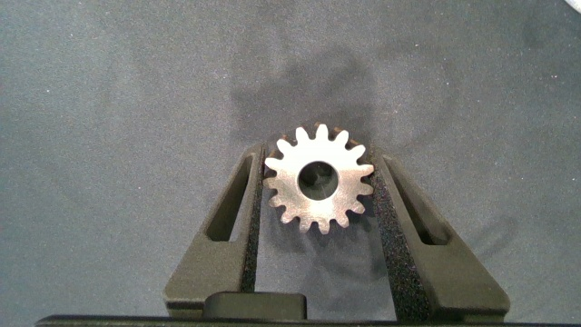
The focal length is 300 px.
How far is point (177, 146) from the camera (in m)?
0.137
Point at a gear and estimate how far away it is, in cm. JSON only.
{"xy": [318, 184], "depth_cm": 12.8}
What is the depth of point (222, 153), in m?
0.137
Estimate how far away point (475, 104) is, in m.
0.133
